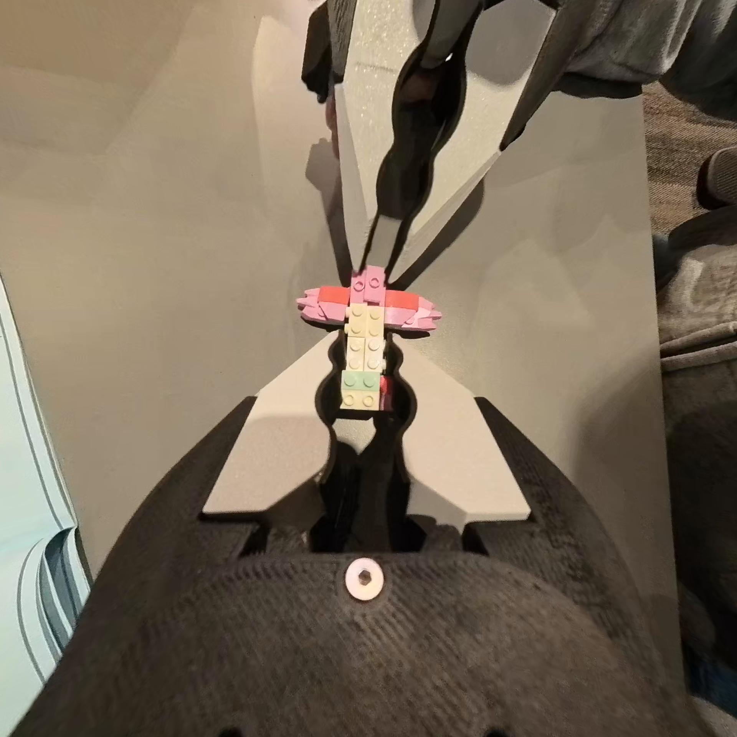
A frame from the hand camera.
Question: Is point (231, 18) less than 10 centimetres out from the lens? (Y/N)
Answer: N

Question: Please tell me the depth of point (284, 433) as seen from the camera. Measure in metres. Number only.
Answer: 0.082

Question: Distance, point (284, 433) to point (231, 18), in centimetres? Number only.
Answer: 28.0

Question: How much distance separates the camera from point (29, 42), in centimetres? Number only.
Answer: 19.0

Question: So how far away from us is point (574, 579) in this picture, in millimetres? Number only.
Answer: 54

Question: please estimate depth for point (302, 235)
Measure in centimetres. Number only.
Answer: 17.2

